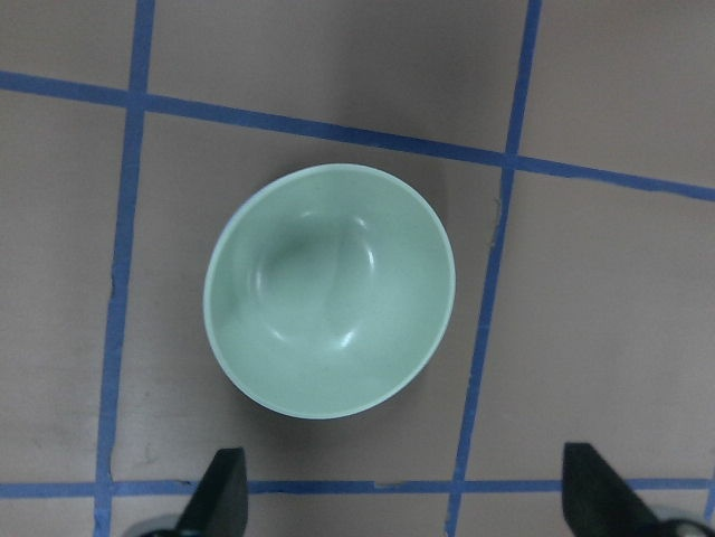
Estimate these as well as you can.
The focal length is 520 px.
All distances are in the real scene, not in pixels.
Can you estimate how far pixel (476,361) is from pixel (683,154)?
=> Approximately 22.1 cm.
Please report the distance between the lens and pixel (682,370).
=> Around 41.7 cm.
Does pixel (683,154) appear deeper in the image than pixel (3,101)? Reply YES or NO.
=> YES.
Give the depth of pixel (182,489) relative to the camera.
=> Depth: 33.7 cm.
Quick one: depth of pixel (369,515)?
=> About 37.1 cm from the camera.
